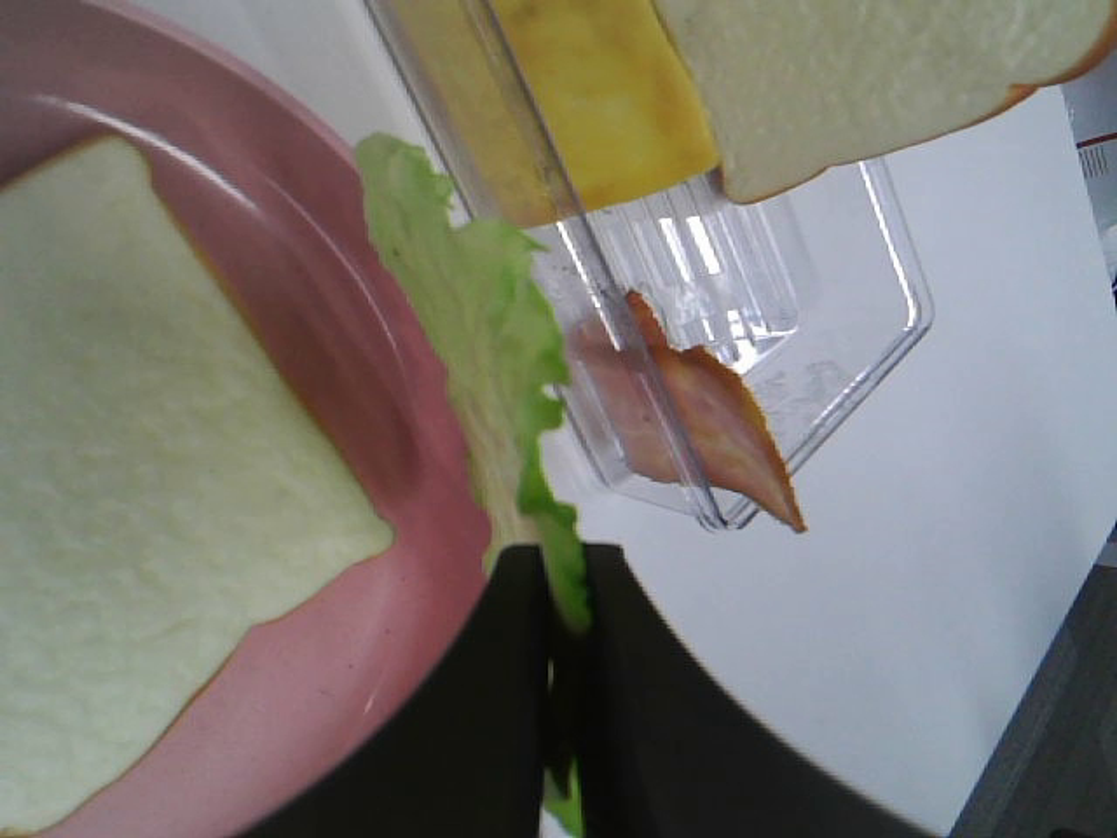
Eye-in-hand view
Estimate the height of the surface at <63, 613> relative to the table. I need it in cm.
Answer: ~2.6 centimetres
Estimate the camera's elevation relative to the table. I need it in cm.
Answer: ~21.2 centimetres
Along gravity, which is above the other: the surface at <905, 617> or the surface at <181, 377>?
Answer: the surface at <181, 377>
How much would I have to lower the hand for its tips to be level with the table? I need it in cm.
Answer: ~11.5 centimetres
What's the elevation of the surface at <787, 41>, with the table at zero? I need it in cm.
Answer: ~5.1 centimetres
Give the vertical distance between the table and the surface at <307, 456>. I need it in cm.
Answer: ~2.4 centimetres
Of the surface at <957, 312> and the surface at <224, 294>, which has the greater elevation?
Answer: the surface at <224, 294>
